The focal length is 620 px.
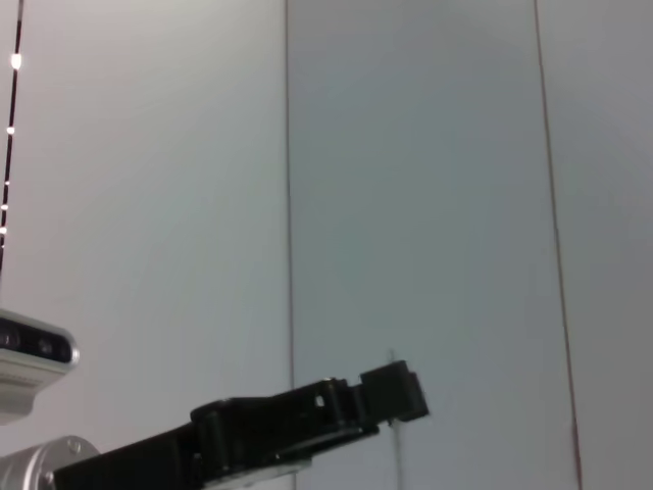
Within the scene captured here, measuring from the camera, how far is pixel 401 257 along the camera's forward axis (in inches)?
27.32

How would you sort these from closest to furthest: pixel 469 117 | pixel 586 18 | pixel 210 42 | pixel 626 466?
pixel 626 466
pixel 586 18
pixel 469 117
pixel 210 42

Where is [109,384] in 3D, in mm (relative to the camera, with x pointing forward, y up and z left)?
(726, -160, 261)

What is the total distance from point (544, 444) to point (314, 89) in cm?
55.9

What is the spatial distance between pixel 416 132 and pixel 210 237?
309mm

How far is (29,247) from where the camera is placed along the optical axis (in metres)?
0.703

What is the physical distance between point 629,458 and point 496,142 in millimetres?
301

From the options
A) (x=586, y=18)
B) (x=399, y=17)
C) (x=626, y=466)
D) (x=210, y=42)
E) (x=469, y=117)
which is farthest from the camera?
(x=210, y=42)

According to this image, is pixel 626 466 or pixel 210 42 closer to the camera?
pixel 626 466

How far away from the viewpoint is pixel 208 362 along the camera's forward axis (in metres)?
0.791

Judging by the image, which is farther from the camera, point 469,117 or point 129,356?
point 129,356

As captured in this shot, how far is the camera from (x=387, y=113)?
737mm

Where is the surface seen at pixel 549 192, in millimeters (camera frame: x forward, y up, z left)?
(549, 48, -190)

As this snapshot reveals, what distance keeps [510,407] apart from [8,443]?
52.1 cm

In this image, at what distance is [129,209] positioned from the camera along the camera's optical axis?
0.770 meters

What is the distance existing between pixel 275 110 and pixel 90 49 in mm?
259

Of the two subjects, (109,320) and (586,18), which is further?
(109,320)

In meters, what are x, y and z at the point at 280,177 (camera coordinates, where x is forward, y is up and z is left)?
(0.893, 0.101, 0.078)

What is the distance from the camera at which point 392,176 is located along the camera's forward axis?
2.367 ft

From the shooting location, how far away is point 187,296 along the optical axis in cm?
78.9

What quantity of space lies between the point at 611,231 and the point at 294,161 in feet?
1.635

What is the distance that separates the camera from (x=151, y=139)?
80.1 cm

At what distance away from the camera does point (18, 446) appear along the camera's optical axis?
67.0 centimetres
